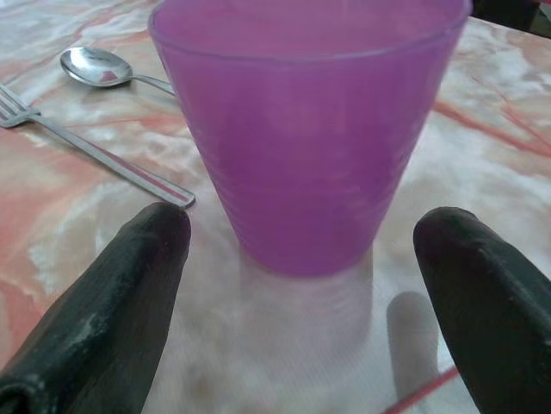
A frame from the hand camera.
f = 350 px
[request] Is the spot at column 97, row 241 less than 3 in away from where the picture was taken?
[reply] No.
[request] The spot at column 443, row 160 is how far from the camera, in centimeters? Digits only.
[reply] 16.4
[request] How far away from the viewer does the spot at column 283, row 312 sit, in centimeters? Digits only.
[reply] 11.3
